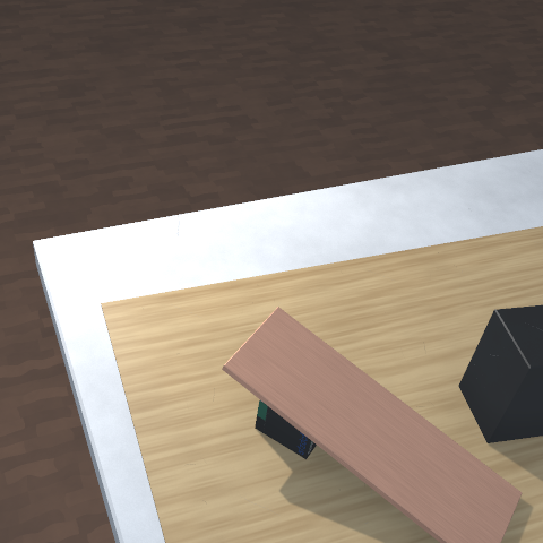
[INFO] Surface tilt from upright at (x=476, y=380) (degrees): 0
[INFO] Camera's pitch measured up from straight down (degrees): 47
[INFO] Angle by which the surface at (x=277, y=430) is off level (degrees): 90
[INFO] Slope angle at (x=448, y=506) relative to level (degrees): 14
